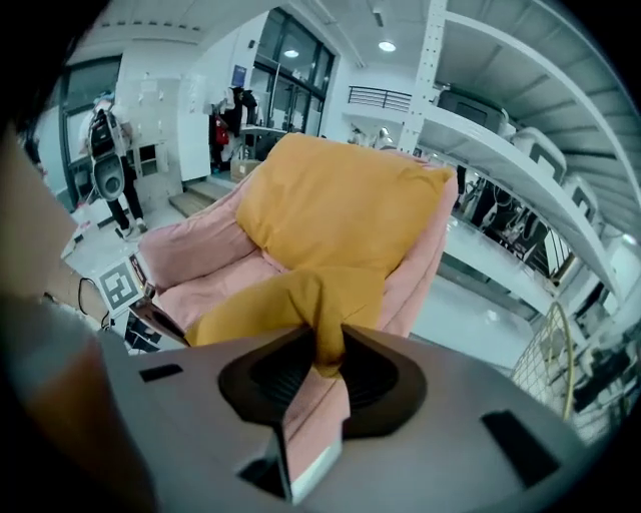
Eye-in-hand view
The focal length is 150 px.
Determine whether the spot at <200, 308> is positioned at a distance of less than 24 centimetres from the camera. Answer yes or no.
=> No.
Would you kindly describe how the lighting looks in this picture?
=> Bright, cool indoor lighting
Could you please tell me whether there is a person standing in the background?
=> Yes, someone is standing in the background on the left.
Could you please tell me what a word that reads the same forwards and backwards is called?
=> A word that reads the same in both directions is called a palindrome.
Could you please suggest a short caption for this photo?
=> Gripper facing a cushioned pink seat
